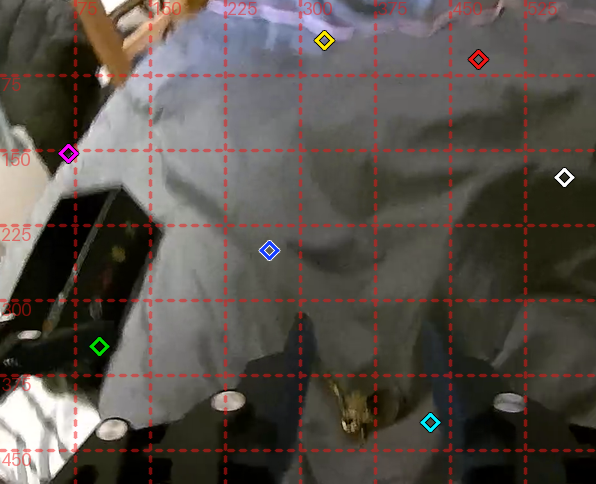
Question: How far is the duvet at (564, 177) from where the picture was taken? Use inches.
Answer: 7.0 inches

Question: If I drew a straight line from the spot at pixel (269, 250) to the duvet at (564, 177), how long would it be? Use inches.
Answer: 8.0 inches

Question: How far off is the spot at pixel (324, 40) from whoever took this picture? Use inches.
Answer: 18.0 inches

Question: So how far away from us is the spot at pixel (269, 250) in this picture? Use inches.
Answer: 11.4 inches

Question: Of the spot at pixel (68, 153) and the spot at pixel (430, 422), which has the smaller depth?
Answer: the spot at pixel (430, 422)

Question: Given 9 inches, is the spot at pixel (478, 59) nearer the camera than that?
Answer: no

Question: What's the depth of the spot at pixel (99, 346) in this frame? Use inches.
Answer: 7.3 inches

